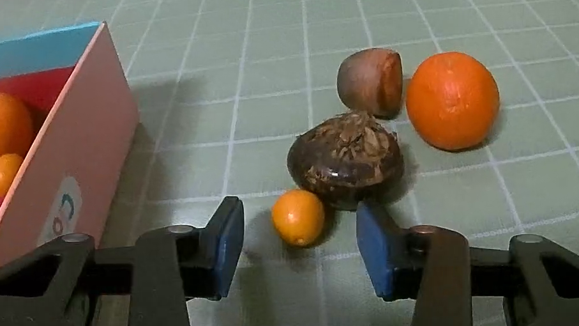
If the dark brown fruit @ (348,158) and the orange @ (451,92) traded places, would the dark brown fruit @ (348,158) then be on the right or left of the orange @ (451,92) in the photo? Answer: Right.
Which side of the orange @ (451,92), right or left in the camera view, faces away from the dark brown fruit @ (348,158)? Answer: Right.
